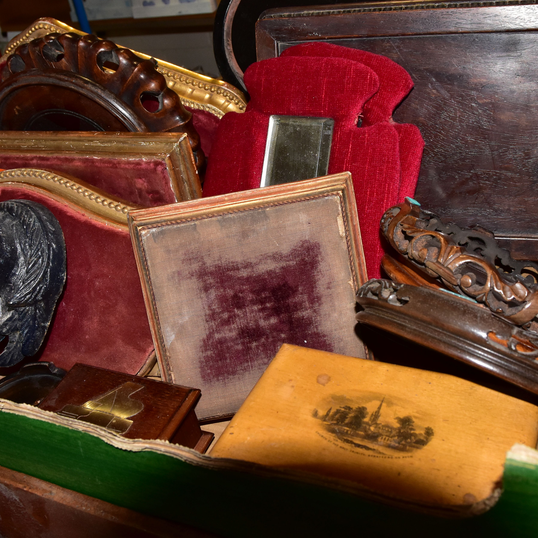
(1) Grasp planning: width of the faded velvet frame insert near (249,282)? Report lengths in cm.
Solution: About 13.9 centimeters.
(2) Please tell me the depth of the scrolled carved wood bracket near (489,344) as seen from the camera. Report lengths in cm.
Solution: About 45.1 centimeters.
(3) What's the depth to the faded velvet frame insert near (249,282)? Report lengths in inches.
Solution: About 23.3 inches.
